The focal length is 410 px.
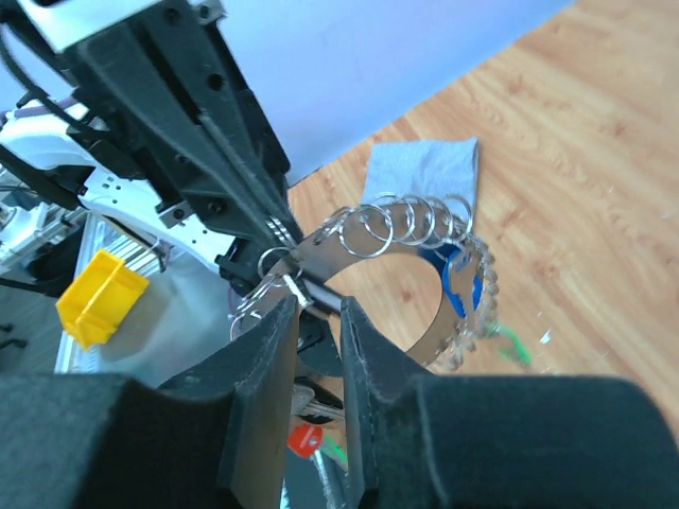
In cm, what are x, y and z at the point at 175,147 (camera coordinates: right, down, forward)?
(-6.8, -4.4, 17.5)

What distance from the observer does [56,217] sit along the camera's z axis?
1237 mm

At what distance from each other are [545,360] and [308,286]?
1.189 feet

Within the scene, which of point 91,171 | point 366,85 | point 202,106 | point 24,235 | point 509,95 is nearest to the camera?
point 202,106

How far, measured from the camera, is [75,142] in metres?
0.342

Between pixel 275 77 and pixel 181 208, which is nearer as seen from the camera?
pixel 181 208

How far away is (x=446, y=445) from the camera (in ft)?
0.099

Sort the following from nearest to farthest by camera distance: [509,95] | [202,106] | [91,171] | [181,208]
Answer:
[202,106] → [181,208] → [91,171] → [509,95]

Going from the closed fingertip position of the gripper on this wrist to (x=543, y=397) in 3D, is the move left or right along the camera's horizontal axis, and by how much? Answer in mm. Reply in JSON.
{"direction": "right", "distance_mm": 23}

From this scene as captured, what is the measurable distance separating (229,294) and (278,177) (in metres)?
0.525

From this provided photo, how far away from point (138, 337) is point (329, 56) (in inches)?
24.51

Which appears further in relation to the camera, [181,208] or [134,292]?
[134,292]

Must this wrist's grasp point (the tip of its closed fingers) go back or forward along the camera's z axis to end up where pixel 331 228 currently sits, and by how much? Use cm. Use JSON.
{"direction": "forward", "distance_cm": 2.2}

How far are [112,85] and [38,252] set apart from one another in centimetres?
146.6

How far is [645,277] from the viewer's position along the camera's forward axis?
1.405 ft

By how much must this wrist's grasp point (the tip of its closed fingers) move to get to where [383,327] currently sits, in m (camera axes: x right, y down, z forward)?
(0.068, 0.079, 0.394)

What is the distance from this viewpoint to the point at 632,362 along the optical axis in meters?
0.394

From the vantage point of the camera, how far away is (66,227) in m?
1.237

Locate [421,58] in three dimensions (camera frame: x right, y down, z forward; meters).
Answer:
(0.160, -0.361, 0.768)

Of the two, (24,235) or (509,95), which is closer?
(509,95)

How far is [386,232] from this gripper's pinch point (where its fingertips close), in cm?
4.9

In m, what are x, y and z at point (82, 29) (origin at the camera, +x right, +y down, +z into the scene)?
(-0.112, -0.098, 0.179)

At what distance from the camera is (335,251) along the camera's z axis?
6.80 inches

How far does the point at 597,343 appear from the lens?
1.367 feet

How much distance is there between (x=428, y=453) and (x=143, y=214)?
54.3 cm

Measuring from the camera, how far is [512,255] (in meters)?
0.512

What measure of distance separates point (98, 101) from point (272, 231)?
0.346ft
